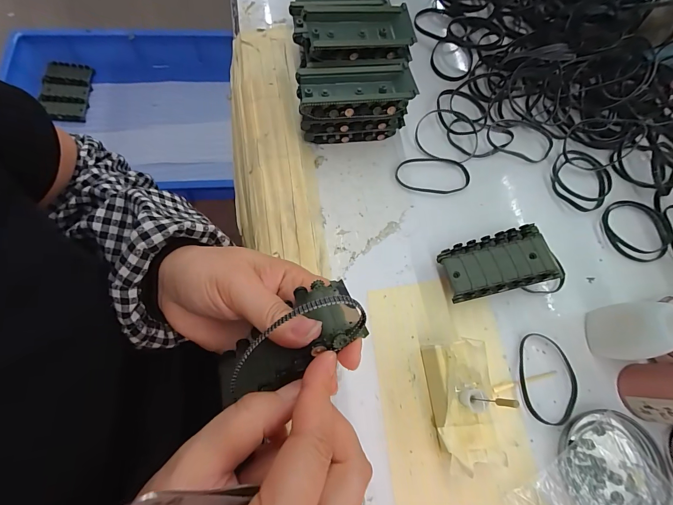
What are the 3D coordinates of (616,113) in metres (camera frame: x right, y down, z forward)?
(0.283, -0.141, 0.343)

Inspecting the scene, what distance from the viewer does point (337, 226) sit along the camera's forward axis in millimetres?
306

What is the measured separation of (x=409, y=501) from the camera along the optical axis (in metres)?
0.24

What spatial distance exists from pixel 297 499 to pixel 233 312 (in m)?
0.10

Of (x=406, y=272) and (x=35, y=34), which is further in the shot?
(x=35, y=34)

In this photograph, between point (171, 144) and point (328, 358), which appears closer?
point (328, 358)

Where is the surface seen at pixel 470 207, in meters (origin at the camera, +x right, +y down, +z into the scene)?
(0.130, -0.043, 0.325)

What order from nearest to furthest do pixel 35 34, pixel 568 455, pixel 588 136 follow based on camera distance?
pixel 568 455
pixel 588 136
pixel 35 34

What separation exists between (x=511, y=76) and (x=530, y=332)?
0.27 m

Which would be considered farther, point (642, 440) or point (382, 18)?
point (382, 18)

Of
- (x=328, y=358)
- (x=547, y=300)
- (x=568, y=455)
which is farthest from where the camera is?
(x=547, y=300)

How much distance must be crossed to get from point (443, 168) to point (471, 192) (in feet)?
0.12

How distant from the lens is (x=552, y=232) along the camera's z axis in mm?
326

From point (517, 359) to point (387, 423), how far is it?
0.403 ft

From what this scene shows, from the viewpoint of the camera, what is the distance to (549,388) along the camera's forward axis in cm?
27.2

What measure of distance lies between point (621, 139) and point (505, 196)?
0.13 m

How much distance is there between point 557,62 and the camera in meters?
0.34

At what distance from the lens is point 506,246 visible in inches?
11.10

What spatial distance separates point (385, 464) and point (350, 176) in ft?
0.82

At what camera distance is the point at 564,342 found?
287mm

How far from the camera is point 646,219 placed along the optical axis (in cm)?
33.2

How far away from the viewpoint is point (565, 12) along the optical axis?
38.7 centimetres

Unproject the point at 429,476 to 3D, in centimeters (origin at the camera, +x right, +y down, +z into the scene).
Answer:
(6.9, 16.6, 24.3)
